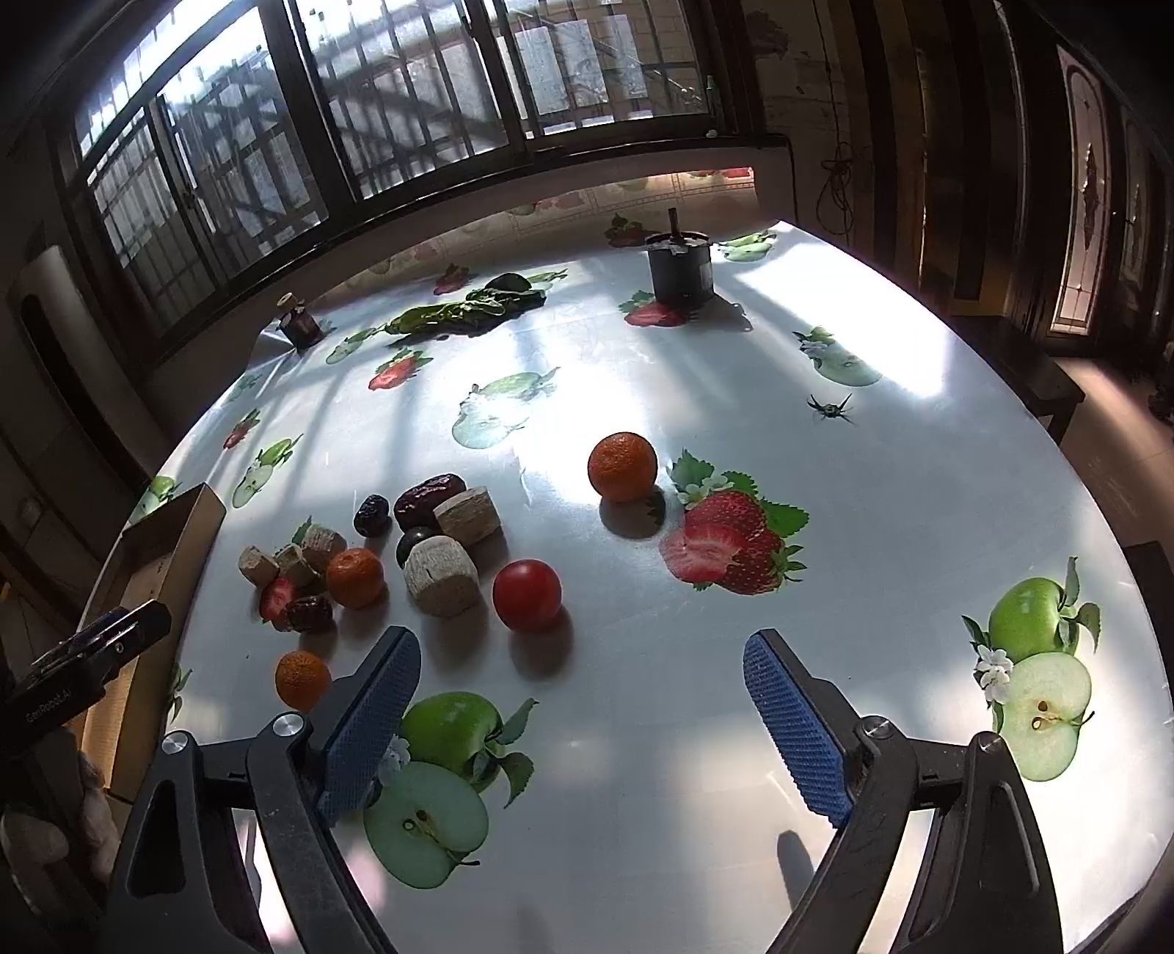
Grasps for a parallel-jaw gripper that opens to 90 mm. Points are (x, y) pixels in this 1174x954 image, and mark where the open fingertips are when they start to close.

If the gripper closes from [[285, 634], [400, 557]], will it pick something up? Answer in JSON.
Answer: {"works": true}

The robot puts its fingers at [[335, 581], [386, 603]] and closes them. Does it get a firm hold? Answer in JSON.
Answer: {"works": true}

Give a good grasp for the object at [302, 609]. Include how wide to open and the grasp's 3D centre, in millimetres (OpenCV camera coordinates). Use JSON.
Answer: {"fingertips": [[284, 630], [403, 564]], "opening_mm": 90, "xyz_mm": [-135, 52, 223]}

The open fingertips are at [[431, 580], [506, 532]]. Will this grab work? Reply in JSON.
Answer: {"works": false, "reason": "finger_hits_object"}

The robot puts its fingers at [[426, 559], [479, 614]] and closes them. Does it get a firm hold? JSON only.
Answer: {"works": true}

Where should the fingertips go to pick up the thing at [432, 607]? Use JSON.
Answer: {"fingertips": [[405, 612], [496, 556]]}

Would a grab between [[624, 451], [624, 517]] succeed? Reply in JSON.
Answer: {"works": true}

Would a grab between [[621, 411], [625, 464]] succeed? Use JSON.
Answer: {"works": false, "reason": "finger_hits_object"}

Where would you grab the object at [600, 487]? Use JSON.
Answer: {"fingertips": [[572, 484], [677, 470]]}

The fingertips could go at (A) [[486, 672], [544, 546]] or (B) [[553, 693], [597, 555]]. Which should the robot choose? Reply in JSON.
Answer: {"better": "A", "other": "slips"}

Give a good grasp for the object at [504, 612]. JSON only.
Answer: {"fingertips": [[531, 558], [540, 670]]}

